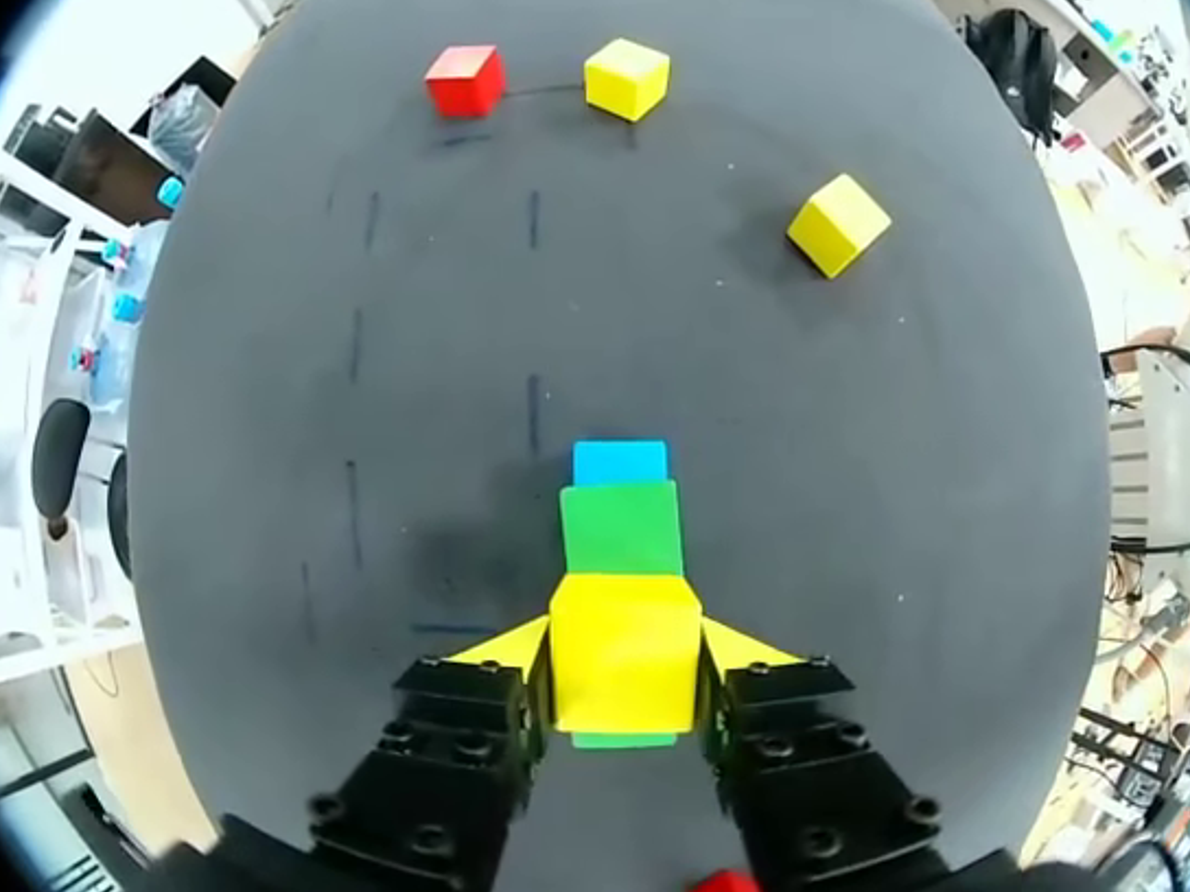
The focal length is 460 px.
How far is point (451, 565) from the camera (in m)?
0.173
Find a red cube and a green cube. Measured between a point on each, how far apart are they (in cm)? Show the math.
Red cube: pixel (467, 73), depth ≈ 15.9 cm
Green cube: pixel (624, 525), depth ≈ 11.7 cm
Offset in the image plane ≈ 21.6 cm
Depth offset = 15.9 − 11.7 = 4.2 cm
Straight-line distance = √(offset in the image plane² + depth offset²) = √(21.6² + 4.2²) = 22.0 cm
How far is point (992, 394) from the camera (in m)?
0.184
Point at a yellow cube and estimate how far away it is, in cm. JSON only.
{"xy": [843, 219], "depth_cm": 15.5}
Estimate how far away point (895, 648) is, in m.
0.174
